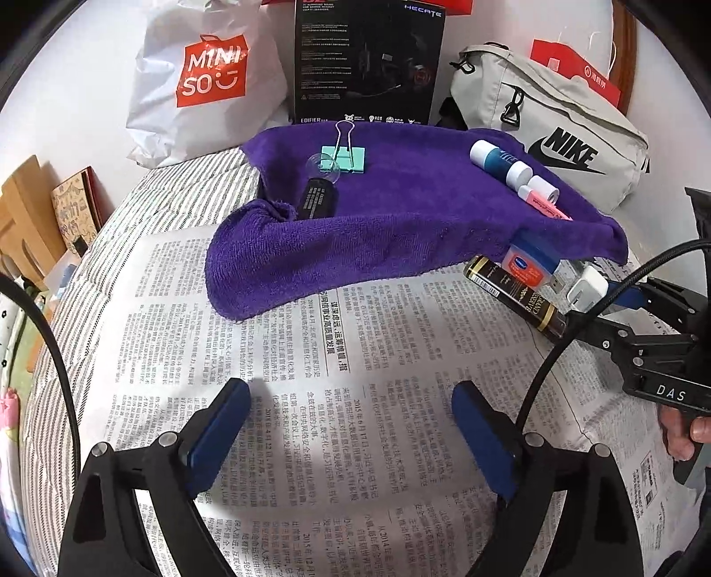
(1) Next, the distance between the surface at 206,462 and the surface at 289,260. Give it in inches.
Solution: Estimated: 3.8in.
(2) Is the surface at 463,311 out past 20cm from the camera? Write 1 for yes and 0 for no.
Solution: 0
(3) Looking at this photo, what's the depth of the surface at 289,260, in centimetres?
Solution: I'd say 13.0cm.
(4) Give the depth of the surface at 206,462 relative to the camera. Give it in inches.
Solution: It's roughly 2.6in from the lens.
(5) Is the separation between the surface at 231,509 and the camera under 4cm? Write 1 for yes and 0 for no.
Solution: 0
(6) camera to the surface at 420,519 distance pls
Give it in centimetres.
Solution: Looks like 7.9cm.
